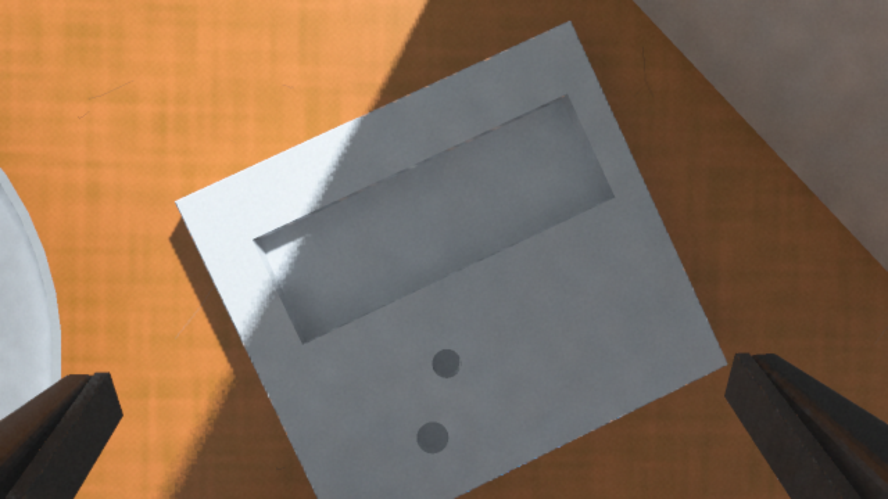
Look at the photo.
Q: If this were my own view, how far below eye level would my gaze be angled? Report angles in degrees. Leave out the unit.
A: 87
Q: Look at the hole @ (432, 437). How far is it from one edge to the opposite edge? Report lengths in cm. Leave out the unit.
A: 1
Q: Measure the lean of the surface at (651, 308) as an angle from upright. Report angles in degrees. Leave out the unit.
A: 90
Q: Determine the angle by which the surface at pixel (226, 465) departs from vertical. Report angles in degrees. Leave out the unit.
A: 90
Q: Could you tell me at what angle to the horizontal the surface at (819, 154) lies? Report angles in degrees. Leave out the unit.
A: 90
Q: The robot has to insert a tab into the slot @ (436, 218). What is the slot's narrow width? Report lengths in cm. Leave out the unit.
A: 3
